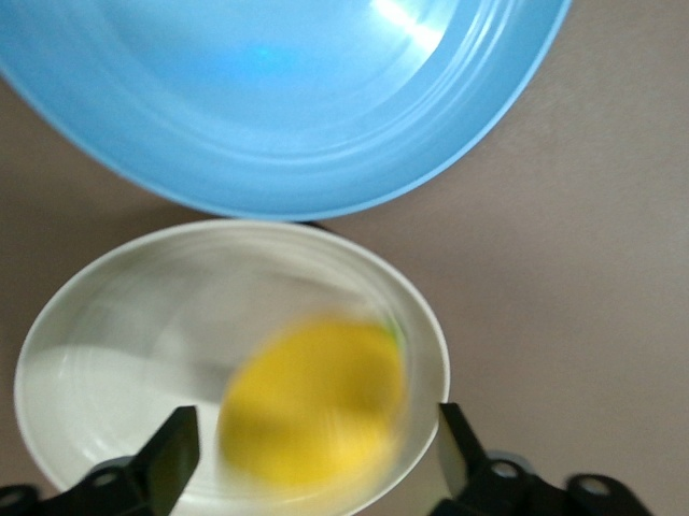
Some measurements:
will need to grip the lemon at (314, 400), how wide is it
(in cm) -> 8.9 centimetres.
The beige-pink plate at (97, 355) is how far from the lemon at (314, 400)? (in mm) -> 102 millimetres.
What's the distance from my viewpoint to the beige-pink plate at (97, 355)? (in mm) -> 190 millimetres.
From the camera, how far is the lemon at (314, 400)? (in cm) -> 19.4 centimetres.
